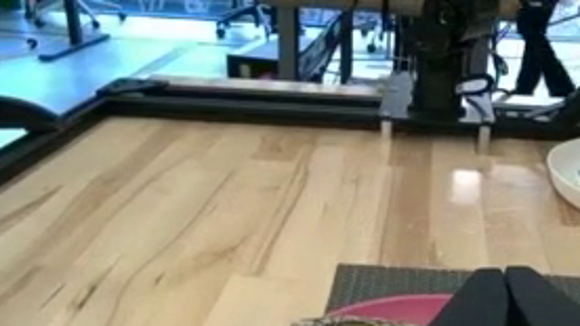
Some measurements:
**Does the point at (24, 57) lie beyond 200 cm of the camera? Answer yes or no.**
yes

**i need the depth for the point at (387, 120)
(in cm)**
It's about 74.4 cm away.

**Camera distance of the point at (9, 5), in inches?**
185.2 in, roughly.

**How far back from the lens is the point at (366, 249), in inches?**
It's about 19.7 in away.

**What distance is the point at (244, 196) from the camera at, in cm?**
That's 59.5 cm.

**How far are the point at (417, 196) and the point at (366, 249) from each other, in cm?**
I get 10.6 cm.

